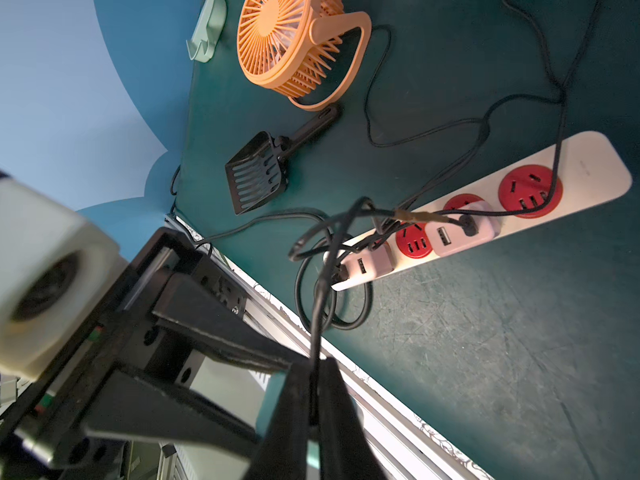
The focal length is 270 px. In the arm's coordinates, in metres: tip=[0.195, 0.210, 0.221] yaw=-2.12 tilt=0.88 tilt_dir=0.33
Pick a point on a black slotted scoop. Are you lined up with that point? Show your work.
Black slotted scoop: at (258, 174)
Going straight down, the gripper lands at: (467, 295)
Offset right in the picture: about -0.288 m
Offset up in the picture: about 0.146 m
Picture right, in the arm's axes = (cos(yaw), sin(yaw)) = (cos(-2.12), sin(-2.12)) = (-0.522, -0.853)
Picture up, in the arm's axes = (-sin(yaw), cos(yaw)) = (0.853, -0.522)
Move = offset right * picture right + offset up * picture up = -0.288 * (-0.522, -0.853) + 0.146 * (0.853, -0.522) = (0.275, 0.169) m
Target = tip + move = (0.195, 0.210) + (0.275, 0.169) = (0.470, 0.379) m
Distance to move = sqrt(0.275^2 + 0.169^2) = 0.323 m
Lined up (within 0.02 m)? 0.323 >= 0.02, so no
